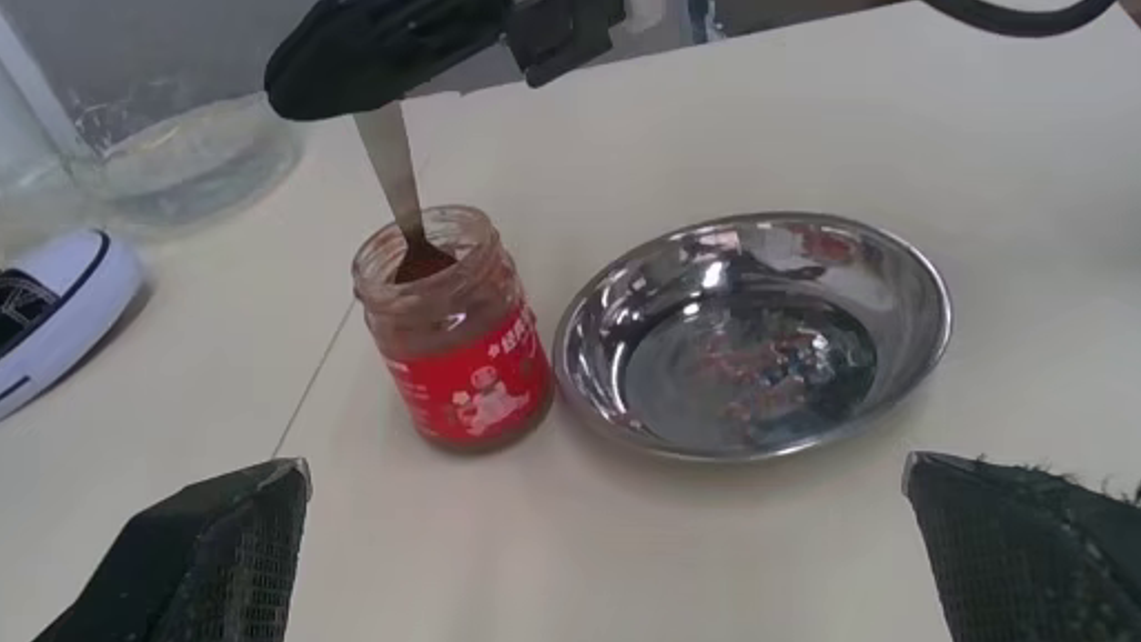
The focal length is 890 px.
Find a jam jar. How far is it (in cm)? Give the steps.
Pixel: (456, 334)
Edges: (385, 361), (526, 302)
Apparent size = √((526 − 385)² + (361 − 302)²) = 153 px
Actual size ≈ 5.4 cm
Distance = focal length × actual size ÷ apparent size = 890 × 5.4 ÷ 153 = 31.4 cm
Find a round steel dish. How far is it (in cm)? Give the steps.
Pixel: (751, 336)
Edges: (557, 376), (949, 298)
Apparent size = √((949 − 557)² + (376 − 298)²) = 400 px
Actual size ≈ 13.7 cm
Distance = focal length × actual size ÷ apparent size = 890 × 13.7 ÷ 400 = 30.5 cm
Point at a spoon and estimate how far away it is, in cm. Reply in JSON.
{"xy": [382, 129], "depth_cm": 27.9}
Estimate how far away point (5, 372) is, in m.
0.46
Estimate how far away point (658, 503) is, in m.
0.30
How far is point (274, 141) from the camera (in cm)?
60.5
